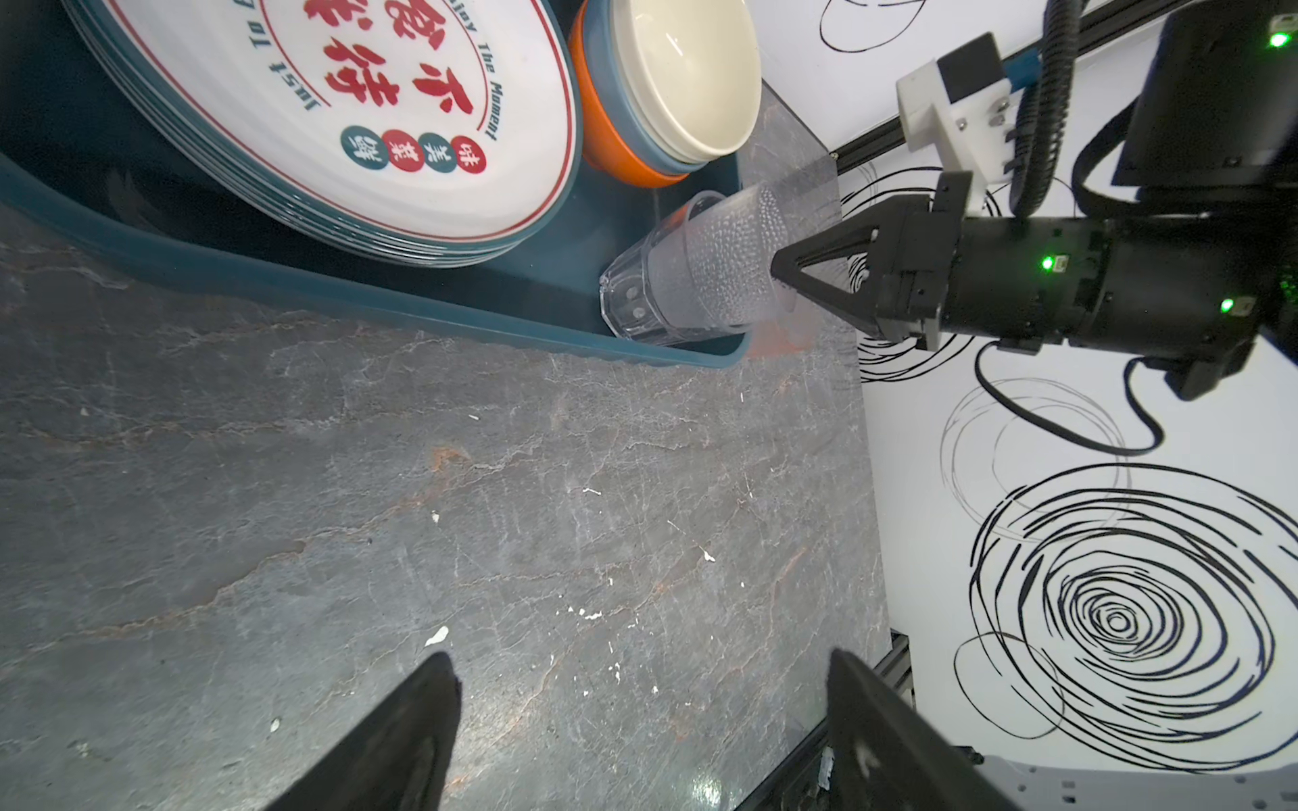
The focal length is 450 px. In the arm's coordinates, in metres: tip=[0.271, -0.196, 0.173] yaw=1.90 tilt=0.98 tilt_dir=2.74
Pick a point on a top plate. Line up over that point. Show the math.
Top plate: at (403, 111)
Going straight down, the gripper lands at: (380, 586)
Gap right in the picture ≈ -0.021 m (measured in the arm's xy plane; from this camera angle, the point appears right of the landing spot)
Gap up in the picture ≈ 0.205 m
Picture right, in the arm's axes = (cos(yaw), sin(yaw)) = (cos(1.90), sin(1.90)) = (-0.323, 0.946)
Picture up, in the arm's axes = (-sin(yaw), cos(yaw)) = (-0.946, -0.323)
Move = gap right × picture right + gap up × picture up = -0.021 × (-0.323, 0.946) + 0.205 × (-0.946, -0.323) = (-0.187, -0.086) m
Target = tip + move = (0.271, -0.196) + (-0.187, -0.086) = (0.084, -0.282) m
Distance to move = √((-0.187)² + (-0.086)²) = 0.206 m
Already lined up (within 0.02 m)? 0.206 ≥ 0.02, so no
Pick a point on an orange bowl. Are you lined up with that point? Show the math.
Orange bowl: at (606, 150)
Going straight down, the gripper lands at: (380, 586)
Gap right in the picture ≈ 0.090 m
Gap up in the picture ≈ 0.241 m
Picture right, in the arm's axes = (cos(yaw), sin(yaw)) = (cos(1.90), sin(1.90)) = (-0.323, 0.946)
Picture up, in the arm's axes = (-sin(yaw), cos(yaw)) = (-0.946, -0.323)
Move = gap right × picture right + gap up × picture up = 0.090 × (-0.323, 0.946) + 0.241 × (-0.946, -0.323) = (-0.257, 0.007) m
Target = tip + move = (0.271, -0.196) + (-0.257, 0.007) = (0.014, -0.189) m
Distance to move = √((-0.257)² + 0.007²) = 0.257 m
Lined up (within 0.02 m)? 0.257 ≥ 0.02, so no
